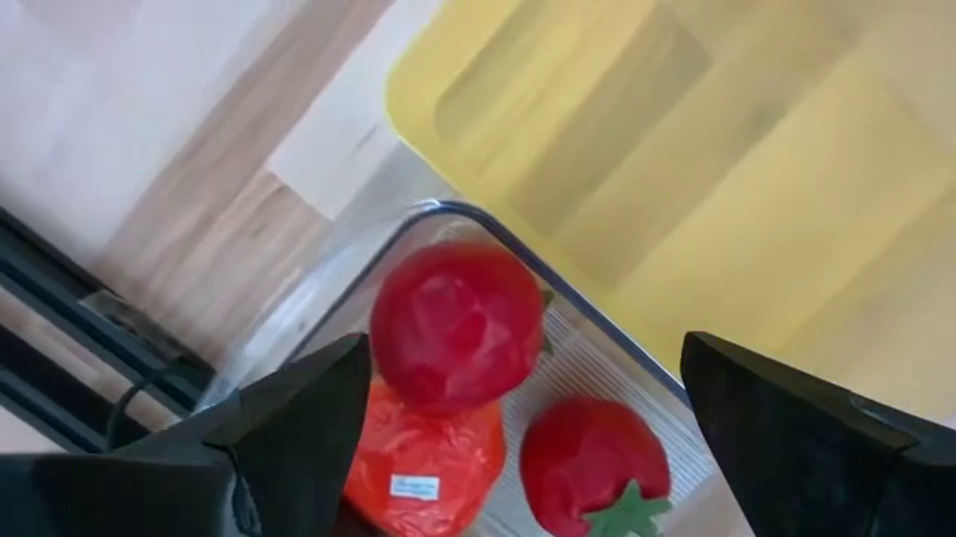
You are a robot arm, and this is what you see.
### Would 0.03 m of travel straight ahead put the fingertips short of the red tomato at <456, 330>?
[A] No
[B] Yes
[B]

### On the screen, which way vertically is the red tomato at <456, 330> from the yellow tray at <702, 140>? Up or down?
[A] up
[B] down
[B]

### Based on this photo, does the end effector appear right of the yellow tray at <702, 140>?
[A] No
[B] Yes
[A]

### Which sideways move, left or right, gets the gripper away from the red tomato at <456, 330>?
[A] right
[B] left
[A]

